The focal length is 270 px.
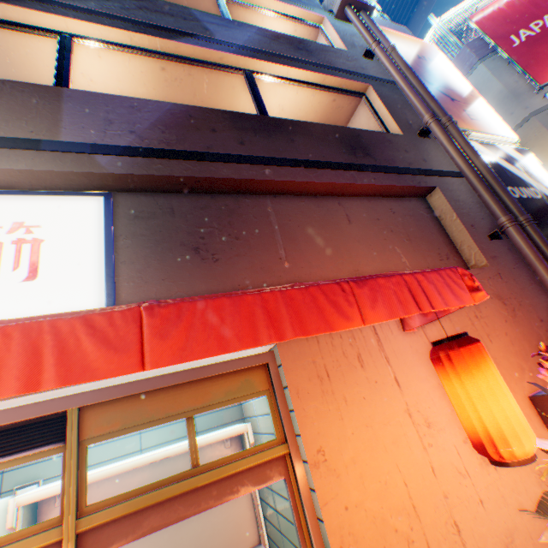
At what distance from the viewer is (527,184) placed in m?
5.68

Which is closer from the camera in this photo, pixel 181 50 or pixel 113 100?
pixel 113 100

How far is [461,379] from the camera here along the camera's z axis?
2268 mm

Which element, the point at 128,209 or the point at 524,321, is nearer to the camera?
the point at 128,209

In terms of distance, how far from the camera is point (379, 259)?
3965 mm

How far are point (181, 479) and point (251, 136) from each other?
4.01 m

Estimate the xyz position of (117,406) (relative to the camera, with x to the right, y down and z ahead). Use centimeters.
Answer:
(-122, 103, 214)

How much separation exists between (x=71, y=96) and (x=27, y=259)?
2.14m

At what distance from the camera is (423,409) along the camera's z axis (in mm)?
2732

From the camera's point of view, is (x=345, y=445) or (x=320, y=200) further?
(x=320, y=200)

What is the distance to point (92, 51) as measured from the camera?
170 inches

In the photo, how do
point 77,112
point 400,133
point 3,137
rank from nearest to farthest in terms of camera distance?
point 3,137, point 77,112, point 400,133

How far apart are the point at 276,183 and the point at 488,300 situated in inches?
133

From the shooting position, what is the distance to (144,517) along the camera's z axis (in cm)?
191

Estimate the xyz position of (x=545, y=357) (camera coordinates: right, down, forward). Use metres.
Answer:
(2.16, 0.67, 2.19)

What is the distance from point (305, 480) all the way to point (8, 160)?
3970mm

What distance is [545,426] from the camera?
10.1 ft

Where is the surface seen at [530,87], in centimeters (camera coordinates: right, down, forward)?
(849, -616, 907)

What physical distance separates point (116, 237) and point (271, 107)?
4704 millimetres

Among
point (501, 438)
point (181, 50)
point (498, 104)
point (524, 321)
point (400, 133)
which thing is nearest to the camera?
point (501, 438)

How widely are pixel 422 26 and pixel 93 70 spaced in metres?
24.3

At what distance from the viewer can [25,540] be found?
167 centimetres

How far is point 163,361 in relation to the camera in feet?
4.40
